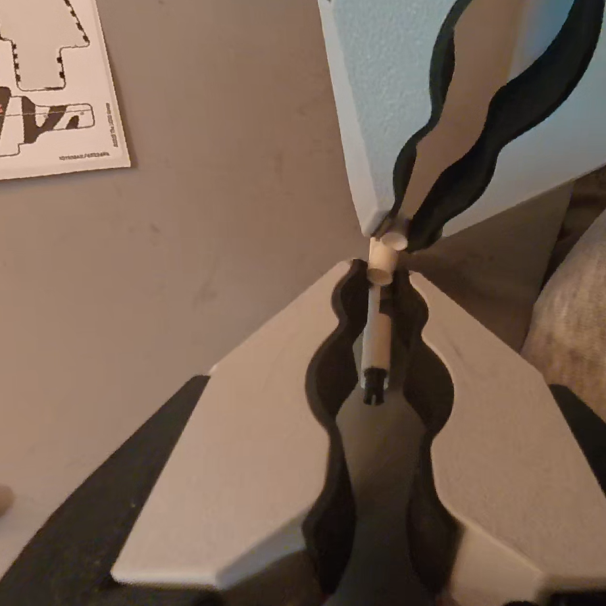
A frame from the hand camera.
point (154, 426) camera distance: 0.090 m.
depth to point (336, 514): 0.072 m.
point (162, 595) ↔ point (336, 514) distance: 0.023 m.
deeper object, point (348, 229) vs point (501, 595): Point (348, 229).
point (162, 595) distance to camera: 0.065 m.
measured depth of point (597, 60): 0.080 m.
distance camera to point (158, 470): 0.082 m.
